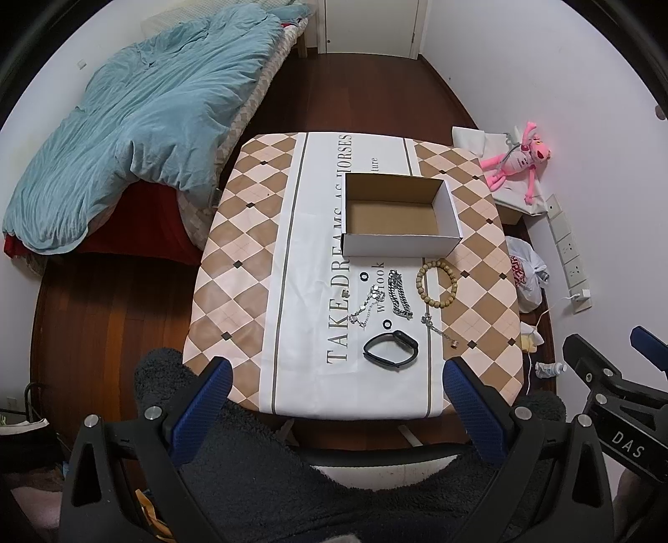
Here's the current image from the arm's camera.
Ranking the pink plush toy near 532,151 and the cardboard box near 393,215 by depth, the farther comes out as the pink plush toy.
